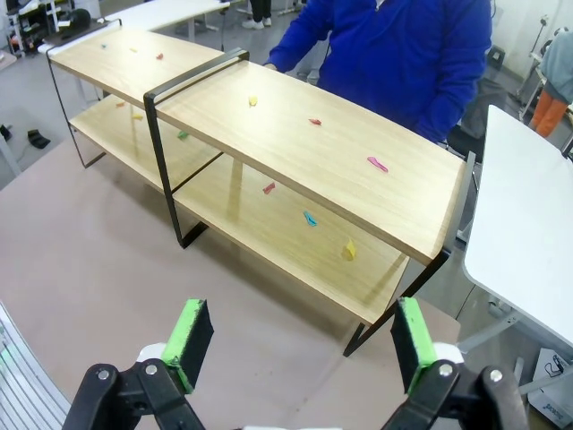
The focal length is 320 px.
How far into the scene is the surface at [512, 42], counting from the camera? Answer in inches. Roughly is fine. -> 143 inches.
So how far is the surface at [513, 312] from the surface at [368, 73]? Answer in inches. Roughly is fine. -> 31 inches.
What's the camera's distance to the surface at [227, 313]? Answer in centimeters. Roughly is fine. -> 58 centimeters.
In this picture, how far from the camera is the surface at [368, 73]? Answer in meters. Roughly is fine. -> 0.70 meters.
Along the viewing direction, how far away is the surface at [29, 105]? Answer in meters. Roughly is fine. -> 2.34 meters.
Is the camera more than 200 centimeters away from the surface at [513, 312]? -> No.
